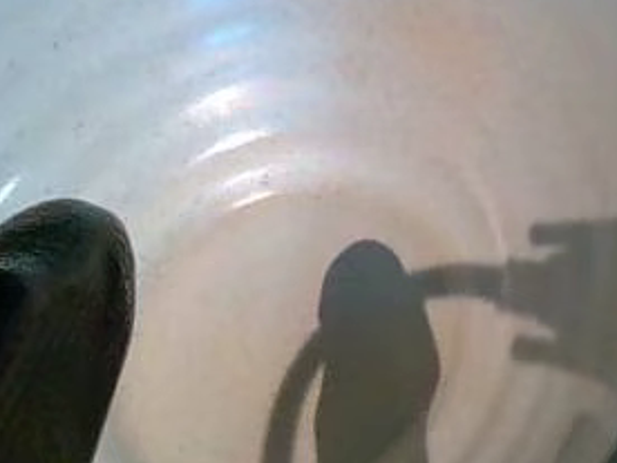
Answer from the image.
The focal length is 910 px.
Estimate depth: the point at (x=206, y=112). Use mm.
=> 182
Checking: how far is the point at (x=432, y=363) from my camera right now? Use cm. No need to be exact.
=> 15
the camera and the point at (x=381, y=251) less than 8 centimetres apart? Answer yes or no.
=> No.
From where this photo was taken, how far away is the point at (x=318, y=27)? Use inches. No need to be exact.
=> 7
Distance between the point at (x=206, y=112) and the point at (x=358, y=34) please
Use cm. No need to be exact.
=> 4
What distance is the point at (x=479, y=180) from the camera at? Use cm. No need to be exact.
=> 16
